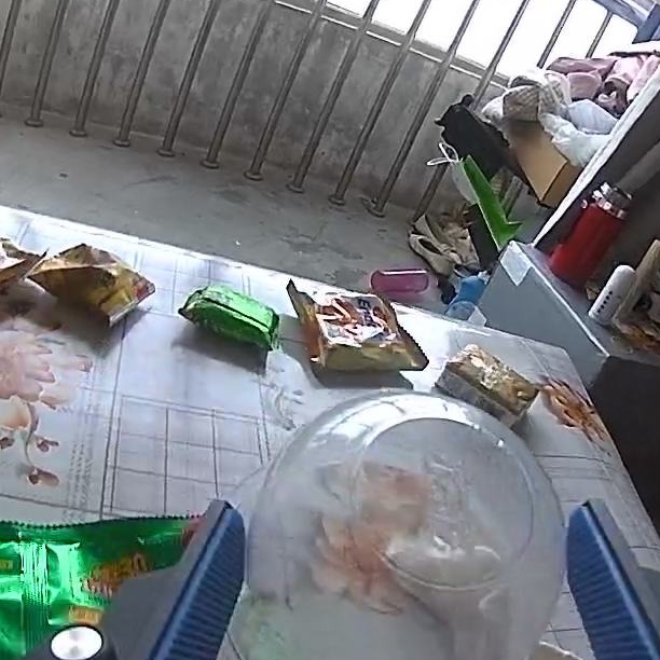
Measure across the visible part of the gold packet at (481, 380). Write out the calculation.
Real size ≈ 7.7 cm
Edges: (447, 363), (530, 405)
Size in pixels = √((530 - 447)² + (405 - 363)²) = 93 px
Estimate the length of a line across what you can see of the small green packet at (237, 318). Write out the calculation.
Real size ≈ 7.4 cm
Edges: (186, 298), (278, 335)
Size in pixels = √((278 - 186)² + (335 - 298)²) = 99 px
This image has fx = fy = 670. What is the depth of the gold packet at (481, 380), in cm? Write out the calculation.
Depth = focal length · real size / size in pixels = 670 · 7.7 / 93 = 55.5 cm
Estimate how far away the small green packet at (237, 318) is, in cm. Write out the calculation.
Depth = focal length · real size / size in pixels = 670 · 7.4 / 99 = 50.1 cm
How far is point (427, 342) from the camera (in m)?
0.598
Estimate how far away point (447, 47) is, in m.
1.930
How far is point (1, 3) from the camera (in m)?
1.490
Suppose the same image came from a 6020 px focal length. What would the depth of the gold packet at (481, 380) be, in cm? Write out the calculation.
Depth = focal length · real size / size in pixels = 6020 · 7.7 / 93 = 498.4 cm
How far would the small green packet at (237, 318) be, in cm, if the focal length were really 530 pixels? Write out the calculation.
Depth = focal length · real size / size in pixels = 530 · 7.4 / 99 = 39.6 cm
